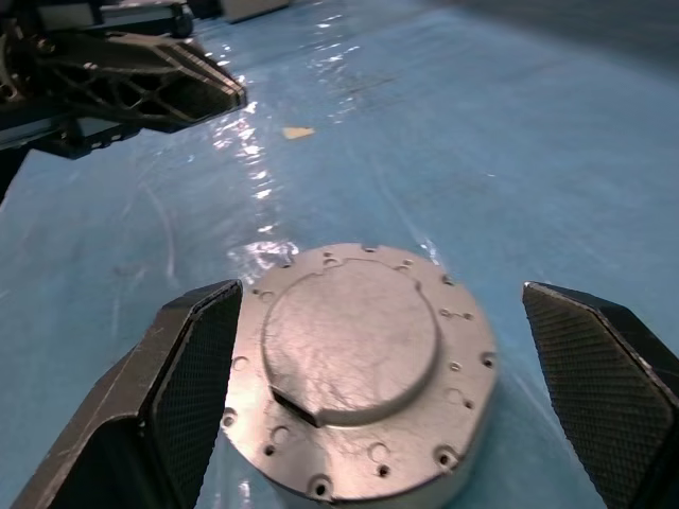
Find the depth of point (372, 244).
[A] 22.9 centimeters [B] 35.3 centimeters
A
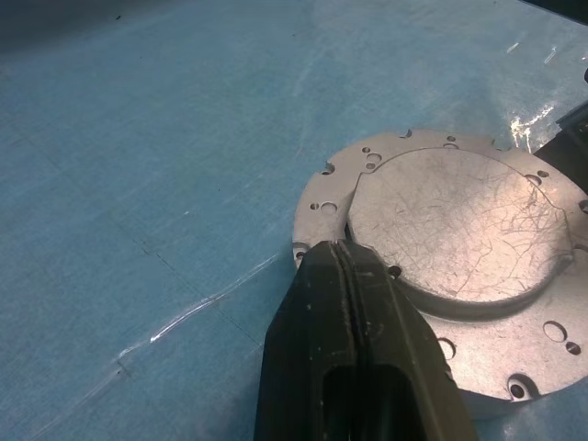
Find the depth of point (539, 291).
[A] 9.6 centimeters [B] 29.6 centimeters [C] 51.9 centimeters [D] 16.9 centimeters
A
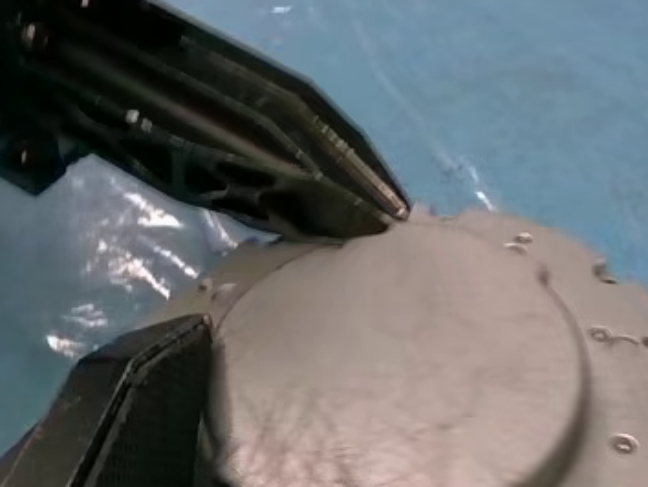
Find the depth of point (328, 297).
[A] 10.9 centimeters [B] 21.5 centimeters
A
